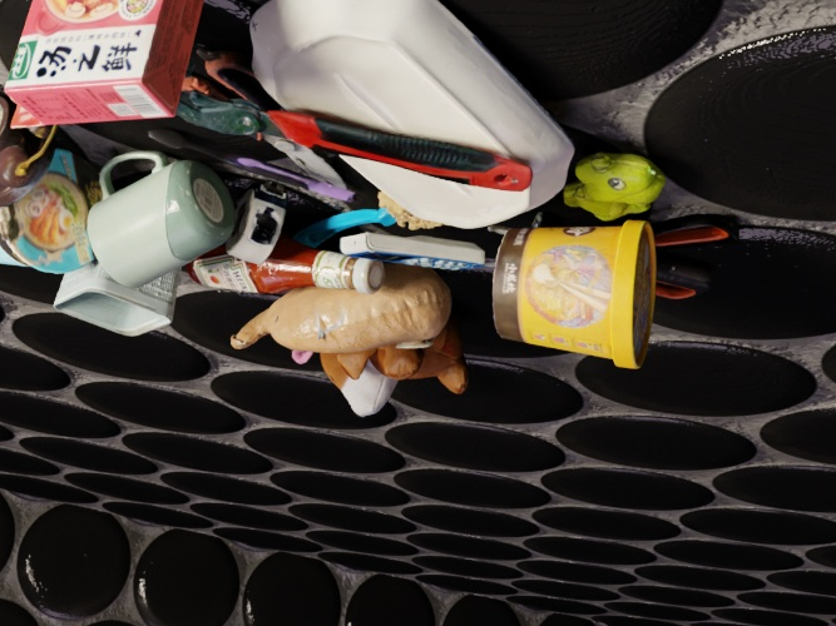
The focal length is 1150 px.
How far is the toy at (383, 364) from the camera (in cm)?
125.5
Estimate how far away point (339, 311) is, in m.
1.07
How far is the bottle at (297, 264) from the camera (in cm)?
107.2
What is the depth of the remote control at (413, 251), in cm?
100.4
